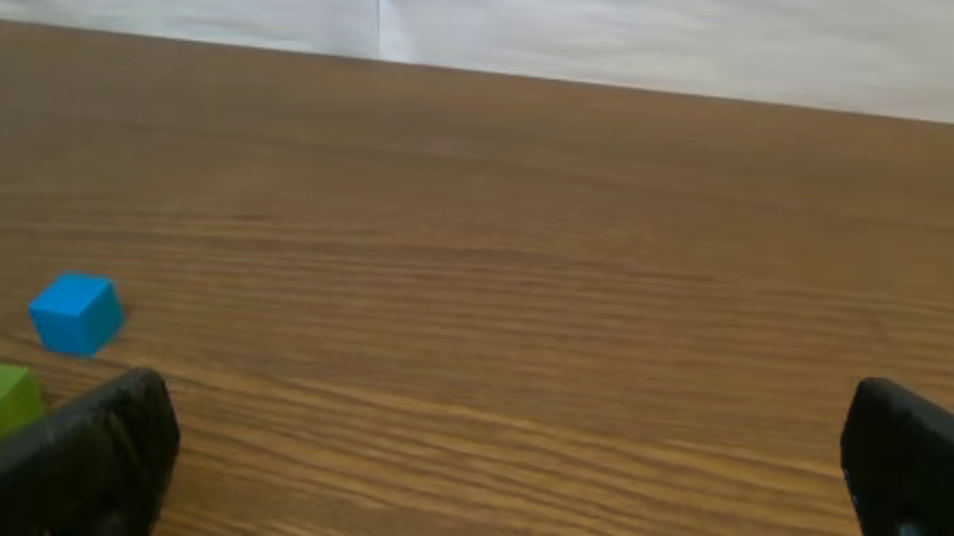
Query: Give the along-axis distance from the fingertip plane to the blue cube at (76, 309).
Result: Around 18.2cm to go.
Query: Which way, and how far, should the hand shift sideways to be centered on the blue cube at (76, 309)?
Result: About 20.2cm left, I think.
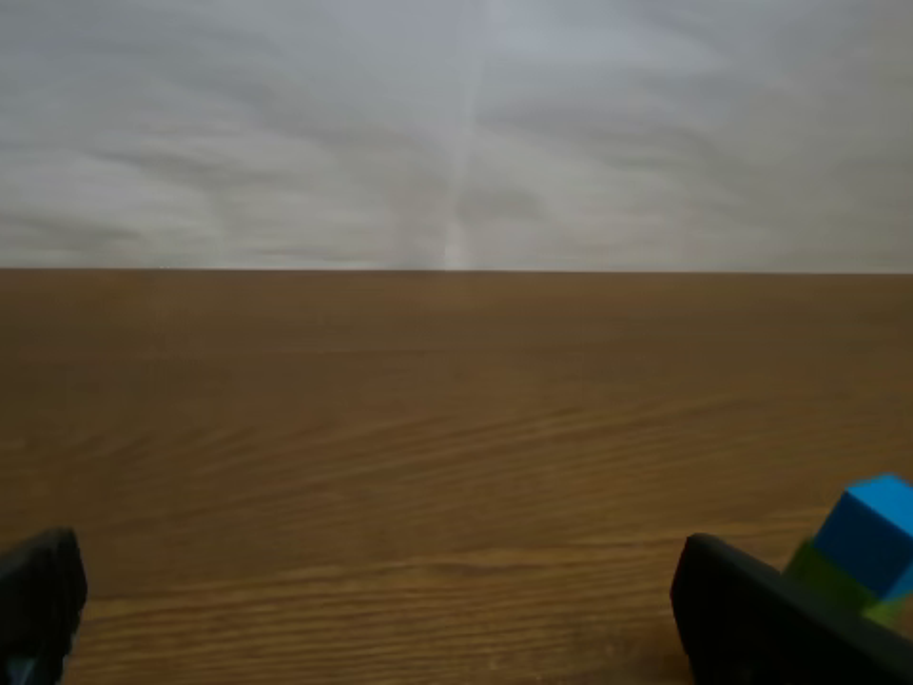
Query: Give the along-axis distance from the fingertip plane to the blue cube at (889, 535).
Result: Around 10.4cm to go.
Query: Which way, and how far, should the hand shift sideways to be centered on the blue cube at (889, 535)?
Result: About 17.7cm right, I think.
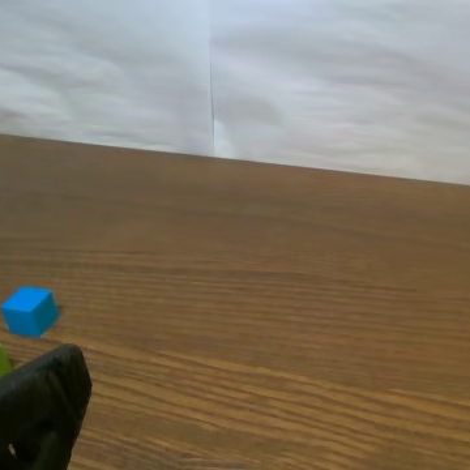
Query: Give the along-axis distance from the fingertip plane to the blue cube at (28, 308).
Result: Around 18.2cm to go.
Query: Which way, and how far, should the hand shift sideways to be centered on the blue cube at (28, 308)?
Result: About 20.2cm left, I think.
